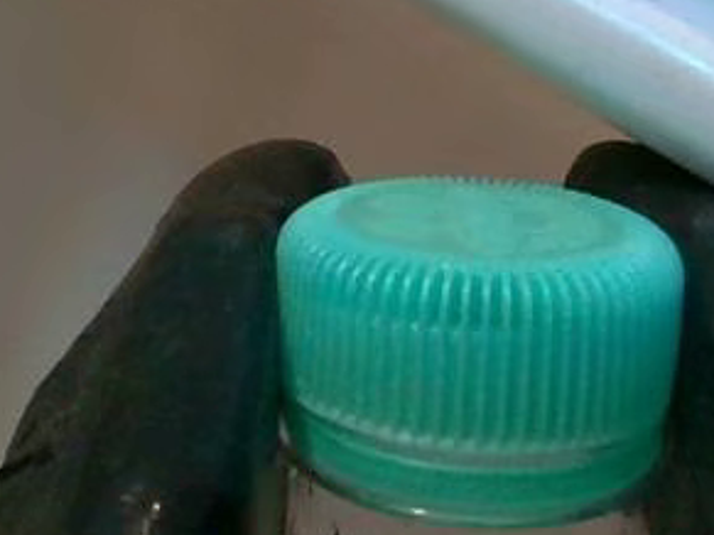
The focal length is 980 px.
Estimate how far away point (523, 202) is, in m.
0.073
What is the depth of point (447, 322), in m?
0.063
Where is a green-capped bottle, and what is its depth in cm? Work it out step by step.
Pixel: (477, 337)
Opposite edges: (280, 352), (678, 352)
Size in the image = 678 − 280 = 398 px
True size ≈ 2.7 cm
Distance from the camera = focal length × true size / size in the image = 980 × 2.7 / 398 = 6.6 cm
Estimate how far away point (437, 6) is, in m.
0.075
